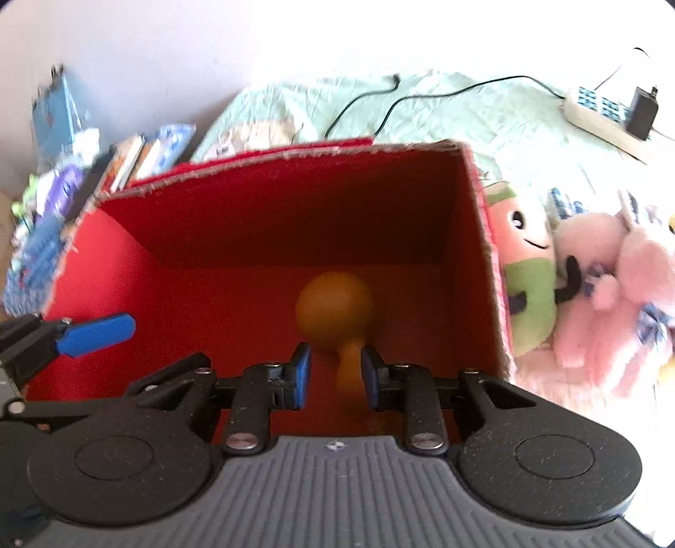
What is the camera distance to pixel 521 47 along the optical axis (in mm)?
350

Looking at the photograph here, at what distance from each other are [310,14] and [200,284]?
44.5 cm

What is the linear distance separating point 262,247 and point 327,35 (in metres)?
0.40

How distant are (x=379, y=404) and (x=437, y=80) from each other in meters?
0.50

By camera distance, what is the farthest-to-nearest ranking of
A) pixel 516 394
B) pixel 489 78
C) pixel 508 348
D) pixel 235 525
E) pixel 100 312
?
pixel 489 78 > pixel 100 312 > pixel 508 348 > pixel 516 394 > pixel 235 525

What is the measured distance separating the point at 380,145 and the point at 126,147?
0.55 meters

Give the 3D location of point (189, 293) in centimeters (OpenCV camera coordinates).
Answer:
(-15.6, 2.2, 30.9)

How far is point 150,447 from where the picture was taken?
0.156 ft

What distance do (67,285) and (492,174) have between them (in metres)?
0.43

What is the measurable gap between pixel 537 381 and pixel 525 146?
284mm

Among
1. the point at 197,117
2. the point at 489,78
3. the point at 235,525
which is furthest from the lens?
the point at 197,117

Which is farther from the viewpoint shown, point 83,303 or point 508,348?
point 83,303

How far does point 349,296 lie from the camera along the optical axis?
0.20 metres

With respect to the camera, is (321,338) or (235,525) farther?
(321,338)

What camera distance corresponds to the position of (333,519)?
1.47 inches

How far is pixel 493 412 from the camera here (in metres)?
0.06

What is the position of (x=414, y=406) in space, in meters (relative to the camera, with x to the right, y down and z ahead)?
(0.019, 0.032, 0.069)

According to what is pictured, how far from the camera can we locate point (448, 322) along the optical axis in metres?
0.22

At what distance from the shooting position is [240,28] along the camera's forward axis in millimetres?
404

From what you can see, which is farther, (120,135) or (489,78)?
(120,135)

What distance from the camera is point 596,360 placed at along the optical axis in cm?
14.9

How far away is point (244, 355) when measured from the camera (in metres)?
0.26

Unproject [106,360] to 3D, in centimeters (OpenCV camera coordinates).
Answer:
(-20.6, 7.9, 21.8)
